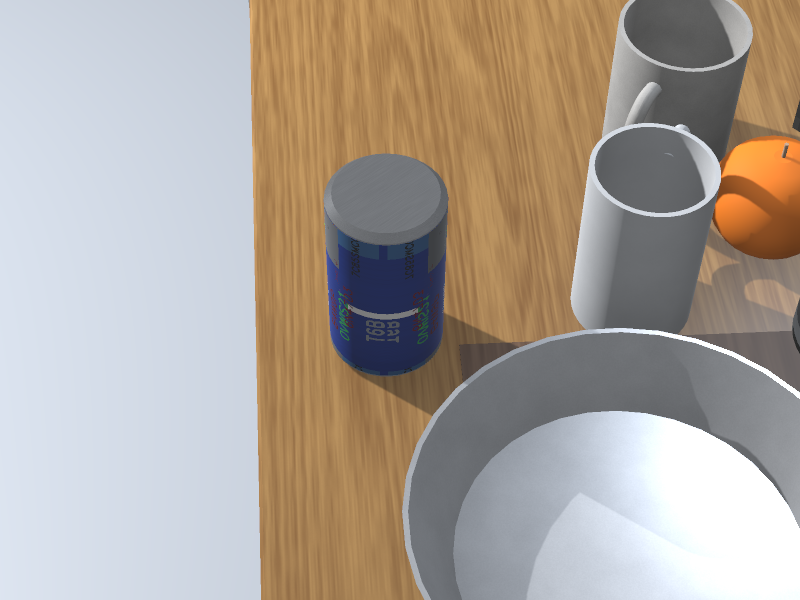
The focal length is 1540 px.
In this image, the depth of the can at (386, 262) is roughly thirty-two inches.
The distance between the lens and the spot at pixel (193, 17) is ninety-seven inches.
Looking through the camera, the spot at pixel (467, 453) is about thirty-three inches away.
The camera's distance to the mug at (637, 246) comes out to thirty-three inches.
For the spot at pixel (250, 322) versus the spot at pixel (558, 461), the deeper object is the spot at pixel (250, 322).
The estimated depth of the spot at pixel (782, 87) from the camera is forty-one inches.
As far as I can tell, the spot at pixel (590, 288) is thirty-five inches from the camera.
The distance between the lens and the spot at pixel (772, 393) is thirty-three inches.
